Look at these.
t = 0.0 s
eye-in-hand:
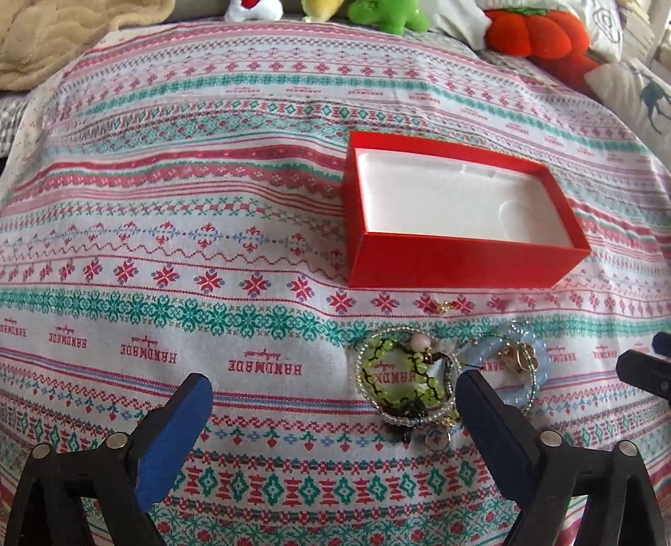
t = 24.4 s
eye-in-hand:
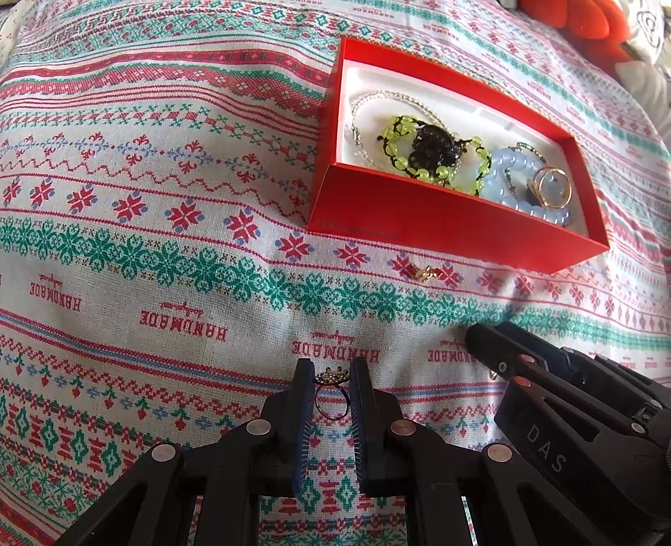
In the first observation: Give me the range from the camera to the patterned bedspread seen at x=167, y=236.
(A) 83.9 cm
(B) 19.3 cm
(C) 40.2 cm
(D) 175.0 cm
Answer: (B)
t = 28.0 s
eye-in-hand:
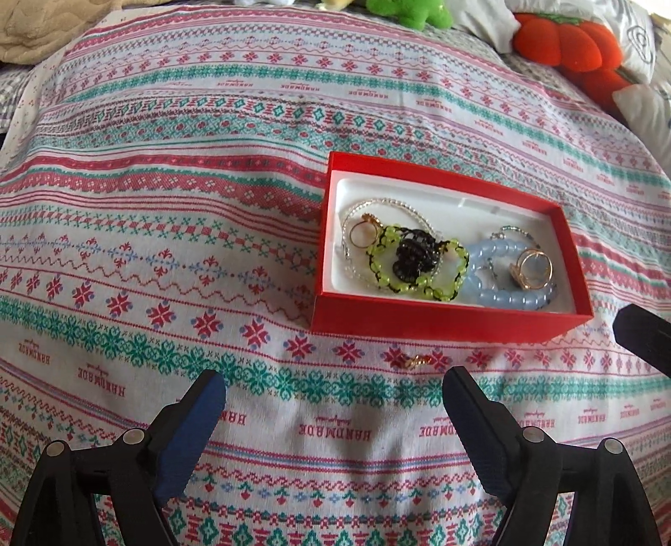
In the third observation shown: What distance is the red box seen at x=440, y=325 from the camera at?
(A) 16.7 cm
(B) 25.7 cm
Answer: (A)
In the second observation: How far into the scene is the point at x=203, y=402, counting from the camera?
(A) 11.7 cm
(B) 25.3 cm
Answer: (A)
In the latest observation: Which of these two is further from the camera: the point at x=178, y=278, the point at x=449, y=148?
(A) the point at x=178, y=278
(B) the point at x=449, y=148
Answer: (B)
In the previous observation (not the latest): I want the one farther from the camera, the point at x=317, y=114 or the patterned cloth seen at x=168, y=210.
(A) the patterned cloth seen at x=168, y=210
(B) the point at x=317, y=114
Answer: (B)
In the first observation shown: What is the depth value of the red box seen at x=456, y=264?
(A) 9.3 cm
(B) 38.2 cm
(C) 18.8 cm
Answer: (C)
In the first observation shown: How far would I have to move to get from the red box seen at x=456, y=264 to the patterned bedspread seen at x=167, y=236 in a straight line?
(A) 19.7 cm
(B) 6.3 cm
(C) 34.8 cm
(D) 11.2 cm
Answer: (A)
